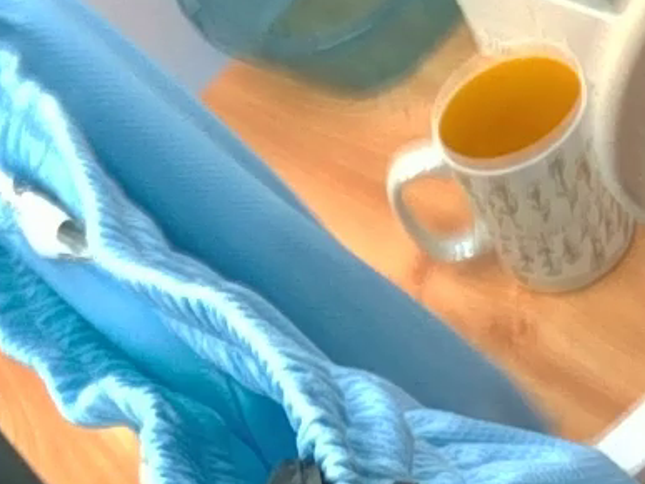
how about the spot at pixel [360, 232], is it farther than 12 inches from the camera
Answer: yep
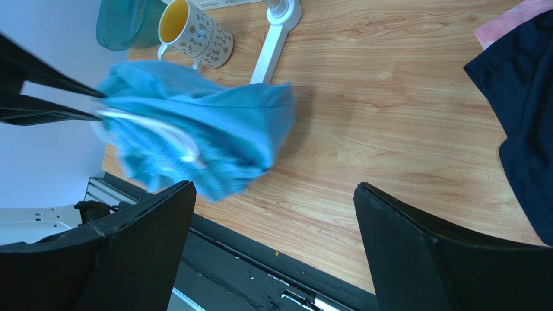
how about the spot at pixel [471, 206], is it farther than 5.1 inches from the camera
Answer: yep
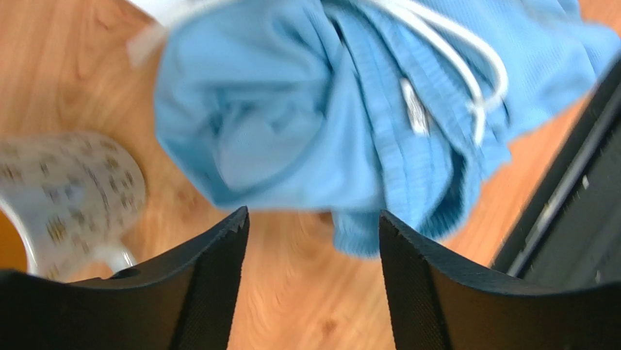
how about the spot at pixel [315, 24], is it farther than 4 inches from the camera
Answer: yep
